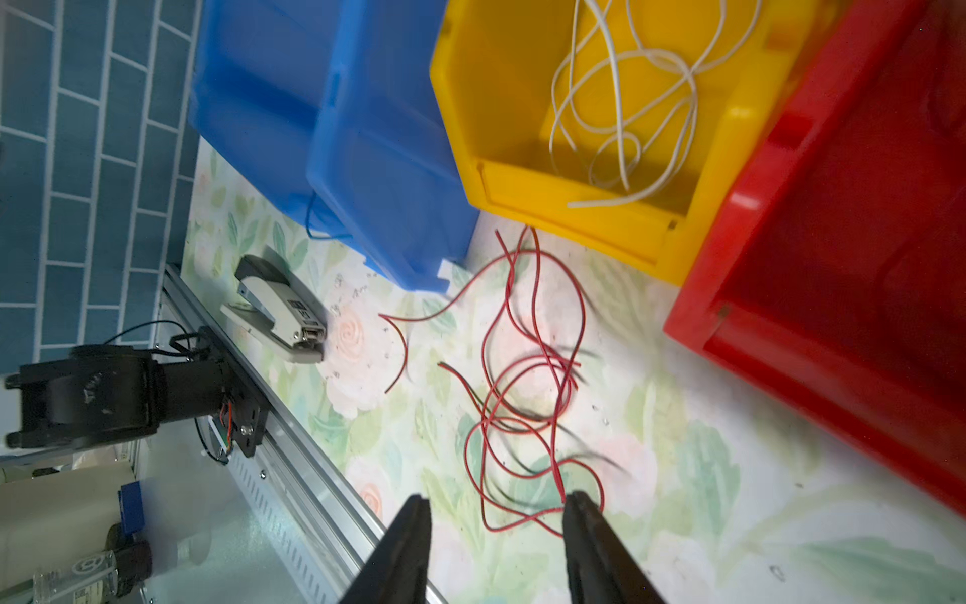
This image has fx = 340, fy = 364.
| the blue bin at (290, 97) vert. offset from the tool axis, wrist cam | 0.11 metres up |
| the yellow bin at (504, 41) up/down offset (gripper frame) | 0.12 metres up |
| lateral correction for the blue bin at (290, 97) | left |
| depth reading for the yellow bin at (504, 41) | 0.15 metres |
